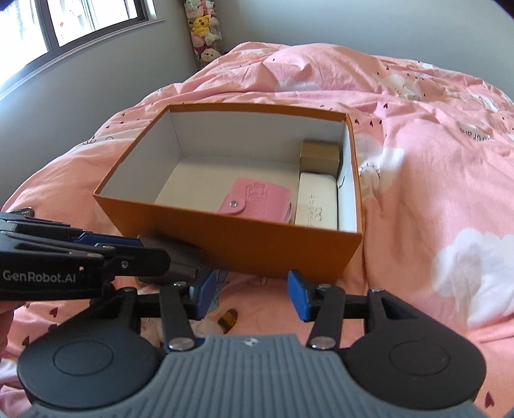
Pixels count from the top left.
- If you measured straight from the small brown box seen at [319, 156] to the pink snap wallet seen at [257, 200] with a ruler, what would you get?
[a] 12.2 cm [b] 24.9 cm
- a
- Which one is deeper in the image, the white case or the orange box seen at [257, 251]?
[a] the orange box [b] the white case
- b
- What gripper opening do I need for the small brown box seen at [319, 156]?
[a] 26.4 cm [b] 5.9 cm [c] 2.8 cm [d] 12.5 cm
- b
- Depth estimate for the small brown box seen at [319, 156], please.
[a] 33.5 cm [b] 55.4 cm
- a
